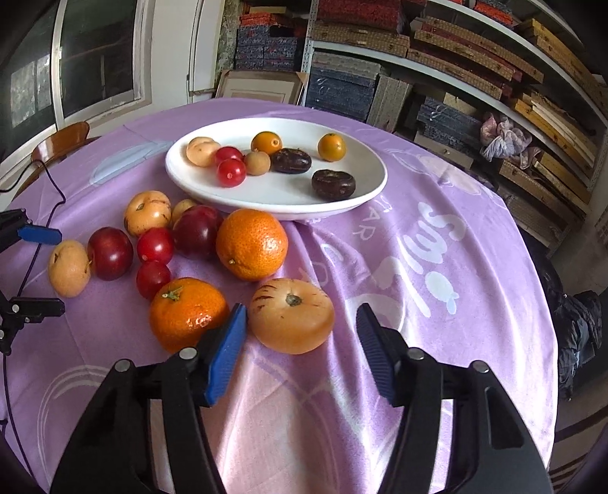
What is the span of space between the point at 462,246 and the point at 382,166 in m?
0.136

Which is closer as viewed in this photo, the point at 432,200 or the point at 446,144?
the point at 432,200

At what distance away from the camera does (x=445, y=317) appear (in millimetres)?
158

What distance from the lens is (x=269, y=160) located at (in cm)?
24.6

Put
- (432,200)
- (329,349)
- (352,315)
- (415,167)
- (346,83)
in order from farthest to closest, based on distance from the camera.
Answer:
(346,83) > (415,167) > (432,200) > (352,315) > (329,349)

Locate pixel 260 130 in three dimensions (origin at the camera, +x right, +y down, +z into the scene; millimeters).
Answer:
(-63, -189, 329)

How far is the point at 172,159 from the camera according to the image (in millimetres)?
210

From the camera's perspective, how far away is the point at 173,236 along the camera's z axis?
15.2cm

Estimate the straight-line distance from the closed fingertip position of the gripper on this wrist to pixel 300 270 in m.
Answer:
0.044

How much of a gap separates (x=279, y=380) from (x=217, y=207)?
0.439ft

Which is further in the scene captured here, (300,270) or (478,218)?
(478,218)

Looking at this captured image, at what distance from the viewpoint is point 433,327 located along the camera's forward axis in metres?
0.151

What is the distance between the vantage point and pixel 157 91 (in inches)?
38.39

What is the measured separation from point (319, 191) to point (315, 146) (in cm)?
14.1

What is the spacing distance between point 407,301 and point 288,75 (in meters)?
1.410

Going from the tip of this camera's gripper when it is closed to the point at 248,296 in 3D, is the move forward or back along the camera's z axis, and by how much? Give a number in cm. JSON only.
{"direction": "forward", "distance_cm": 2.4}

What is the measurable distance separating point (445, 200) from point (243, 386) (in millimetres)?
325

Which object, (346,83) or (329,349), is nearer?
(329,349)

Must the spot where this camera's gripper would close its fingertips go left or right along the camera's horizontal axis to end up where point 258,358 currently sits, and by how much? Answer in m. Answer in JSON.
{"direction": "left", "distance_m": 0.025}

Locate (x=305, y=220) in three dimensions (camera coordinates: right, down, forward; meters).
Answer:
(0.004, -0.025, 0.197)

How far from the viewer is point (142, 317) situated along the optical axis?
127 millimetres

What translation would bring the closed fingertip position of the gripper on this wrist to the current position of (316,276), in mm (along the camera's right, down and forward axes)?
(10, -17, 40)

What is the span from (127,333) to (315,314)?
0.124 m

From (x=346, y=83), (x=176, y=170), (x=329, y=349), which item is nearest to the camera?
(x=329, y=349)

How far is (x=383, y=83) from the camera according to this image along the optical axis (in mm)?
965

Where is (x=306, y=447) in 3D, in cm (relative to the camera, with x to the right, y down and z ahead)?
(0.3, 10.2, 8.9)

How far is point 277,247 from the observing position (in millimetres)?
143
